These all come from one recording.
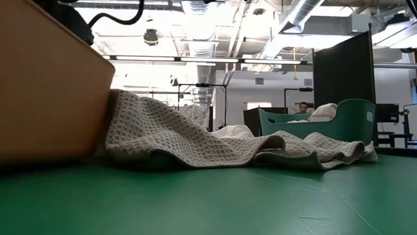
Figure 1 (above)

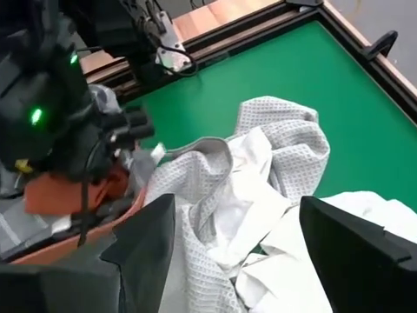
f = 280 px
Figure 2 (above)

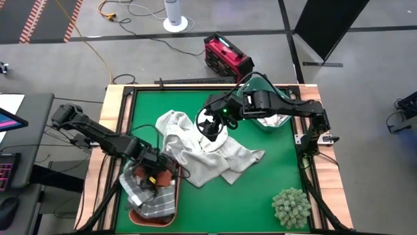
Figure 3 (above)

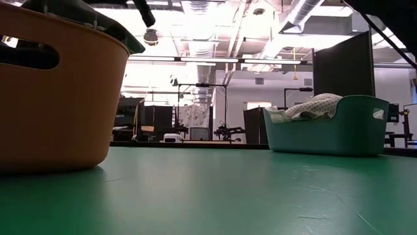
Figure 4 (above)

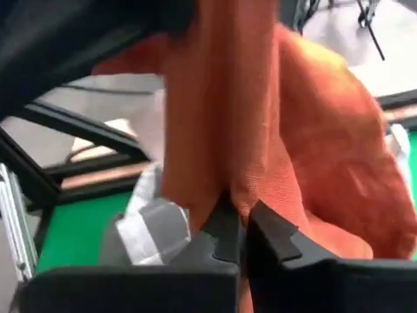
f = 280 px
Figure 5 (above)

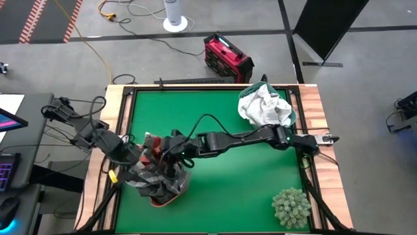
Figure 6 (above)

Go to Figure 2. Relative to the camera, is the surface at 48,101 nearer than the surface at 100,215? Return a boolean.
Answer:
true
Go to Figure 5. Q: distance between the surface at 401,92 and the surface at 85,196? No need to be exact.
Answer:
47 centimetres
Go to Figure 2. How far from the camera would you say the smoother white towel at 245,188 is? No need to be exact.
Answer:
38 centimetres
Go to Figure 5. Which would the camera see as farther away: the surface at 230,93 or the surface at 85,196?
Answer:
the surface at 85,196
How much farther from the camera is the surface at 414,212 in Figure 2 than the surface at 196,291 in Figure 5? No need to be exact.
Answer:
35 centimetres
